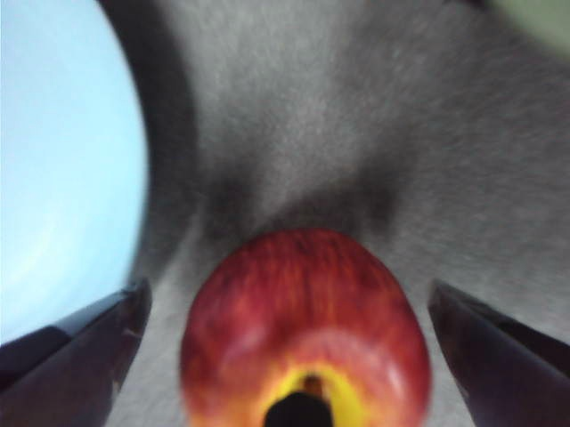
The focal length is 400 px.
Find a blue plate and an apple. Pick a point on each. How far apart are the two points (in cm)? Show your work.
Blue plate: at (63, 159), depth ≈ 14.7 cm
Apple: at (307, 329), depth ≈ 9.2 cm
Offset across the image ≈ 9.8 cm
Depth offset = 14.7 - 9.2 = 5.5 cm
Distance = √(offset across the image² + depth offset²) = √(9.8² + 5.5²) = 11.2 cm
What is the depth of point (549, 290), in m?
0.158
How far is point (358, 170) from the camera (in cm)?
15.4
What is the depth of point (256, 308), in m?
0.094
